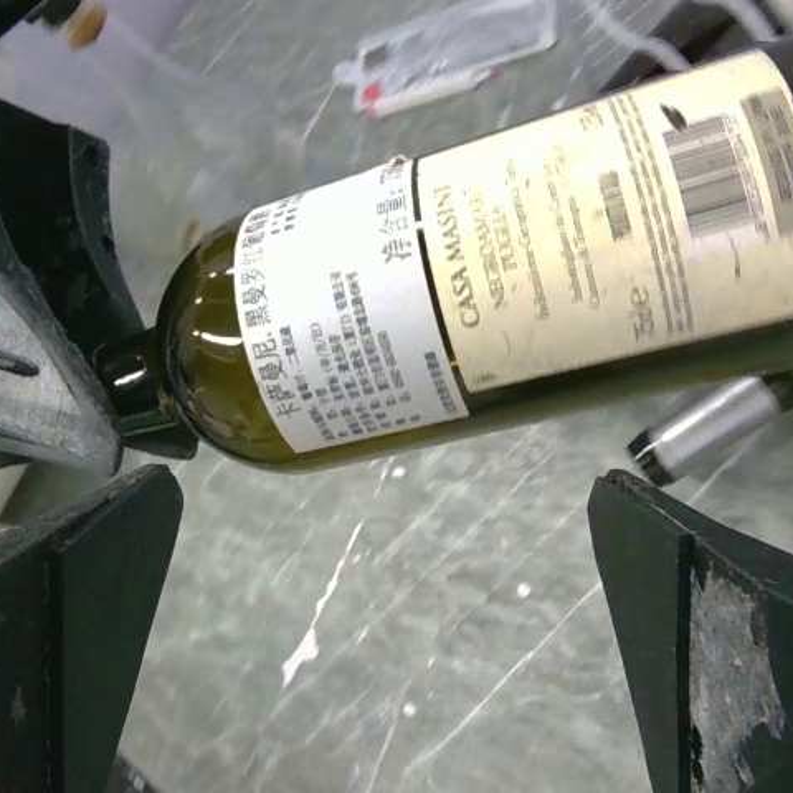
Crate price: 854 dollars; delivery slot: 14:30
What forward advance puts the fingertips level with the bottle at column 557, row 281? [millimetres] Digits only.
31

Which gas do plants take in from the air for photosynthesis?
Carbon dioxide

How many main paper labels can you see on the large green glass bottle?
There are two main paper labels on the bottle.

What's the left-right separation from the fingertips to the bottle at column 557, row 281? [millimetres] Digits only. Count left as positive.
-36

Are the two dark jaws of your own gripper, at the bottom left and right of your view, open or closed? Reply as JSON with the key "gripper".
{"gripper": "open"}

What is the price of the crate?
The crate price is 854 dollars.

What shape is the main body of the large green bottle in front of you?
The main body of the bottle is cylindrical.

